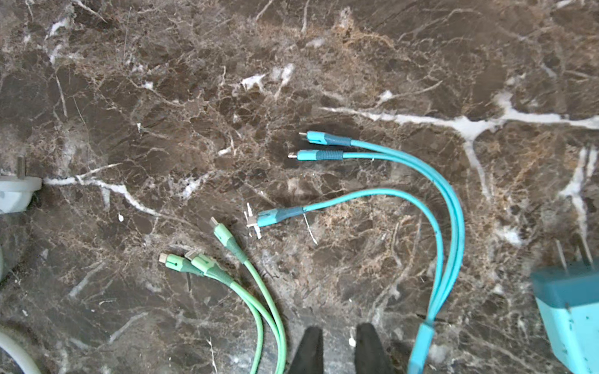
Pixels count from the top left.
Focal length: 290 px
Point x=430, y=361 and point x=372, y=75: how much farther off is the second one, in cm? approximately 2.6 cm
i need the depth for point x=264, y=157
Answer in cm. approximately 22.0 cm
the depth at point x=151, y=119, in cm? approximately 25.9 cm
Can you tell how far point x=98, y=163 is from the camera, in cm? approximately 27.4 cm
